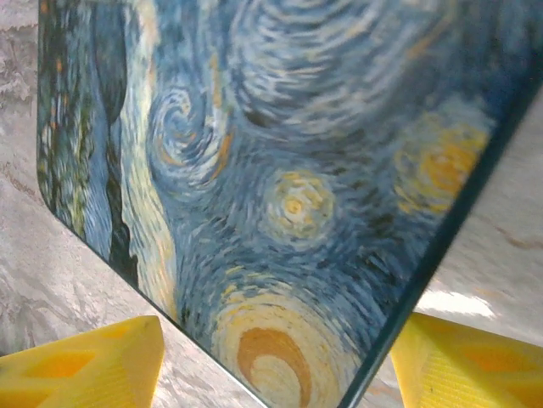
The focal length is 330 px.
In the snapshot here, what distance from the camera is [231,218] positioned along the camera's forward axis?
0.073m

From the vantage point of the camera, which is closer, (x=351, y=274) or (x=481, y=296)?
(x=351, y=274)

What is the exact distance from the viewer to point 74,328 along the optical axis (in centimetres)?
29.6

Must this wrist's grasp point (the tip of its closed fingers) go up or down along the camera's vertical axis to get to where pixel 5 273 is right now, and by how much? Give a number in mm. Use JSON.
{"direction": "down", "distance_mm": 41}

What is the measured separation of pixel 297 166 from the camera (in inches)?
2.44

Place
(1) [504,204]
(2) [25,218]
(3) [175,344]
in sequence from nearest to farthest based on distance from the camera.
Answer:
(1) [504,204] < (3) [175,344] < (2) [25,218]

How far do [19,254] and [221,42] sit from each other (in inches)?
14.83

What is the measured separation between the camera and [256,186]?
6.8 cm

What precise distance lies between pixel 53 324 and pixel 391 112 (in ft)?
1.244

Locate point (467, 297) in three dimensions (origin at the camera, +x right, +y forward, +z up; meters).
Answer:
(0.070, 0.118, -0.033)

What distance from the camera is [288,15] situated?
0.190 feet

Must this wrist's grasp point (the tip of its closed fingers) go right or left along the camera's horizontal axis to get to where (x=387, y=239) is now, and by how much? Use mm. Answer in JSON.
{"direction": "right", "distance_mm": 18}

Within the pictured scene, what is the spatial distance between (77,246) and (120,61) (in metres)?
0.229

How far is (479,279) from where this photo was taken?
0.115 m

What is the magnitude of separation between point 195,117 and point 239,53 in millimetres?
17

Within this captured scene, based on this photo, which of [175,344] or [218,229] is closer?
[218,229]

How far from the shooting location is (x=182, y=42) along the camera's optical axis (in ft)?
0.232

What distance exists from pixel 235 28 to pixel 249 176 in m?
0.029

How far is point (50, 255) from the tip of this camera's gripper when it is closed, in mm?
287

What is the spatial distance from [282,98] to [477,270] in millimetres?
97

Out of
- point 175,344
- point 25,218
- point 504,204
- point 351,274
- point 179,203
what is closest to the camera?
point 351,274

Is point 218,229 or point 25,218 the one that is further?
point 25,218

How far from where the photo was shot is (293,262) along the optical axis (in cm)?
6.6

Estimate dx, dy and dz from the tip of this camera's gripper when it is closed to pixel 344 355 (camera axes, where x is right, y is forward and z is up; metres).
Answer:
(0.013, -0.030, 0.007)

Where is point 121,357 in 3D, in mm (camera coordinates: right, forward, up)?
(-33, 72, -33)

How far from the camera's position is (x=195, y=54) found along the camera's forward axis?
70mm

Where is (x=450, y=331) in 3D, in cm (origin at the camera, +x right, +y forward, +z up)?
(4.2, 7.7, -3.0)
